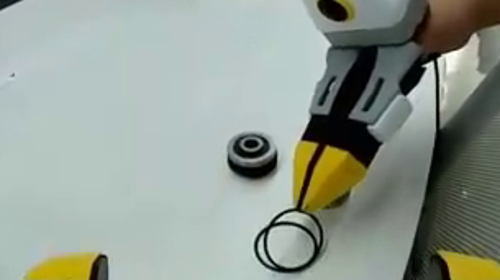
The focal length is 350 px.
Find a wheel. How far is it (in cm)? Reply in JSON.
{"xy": [253, 153], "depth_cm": 28.6}
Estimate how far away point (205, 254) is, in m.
0.224
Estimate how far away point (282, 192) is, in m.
0.275
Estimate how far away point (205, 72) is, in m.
0.441
